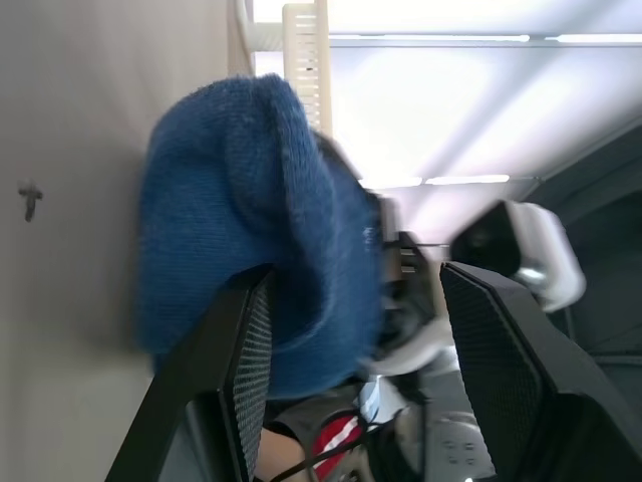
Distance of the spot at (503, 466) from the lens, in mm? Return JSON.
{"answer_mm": 71}
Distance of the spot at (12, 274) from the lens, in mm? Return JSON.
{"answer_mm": 76}
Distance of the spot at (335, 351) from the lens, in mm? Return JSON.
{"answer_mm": 109}
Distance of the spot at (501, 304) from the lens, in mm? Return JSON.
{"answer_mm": 74}
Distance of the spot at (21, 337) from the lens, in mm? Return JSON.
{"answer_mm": 78}
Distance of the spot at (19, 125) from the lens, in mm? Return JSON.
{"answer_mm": 81}
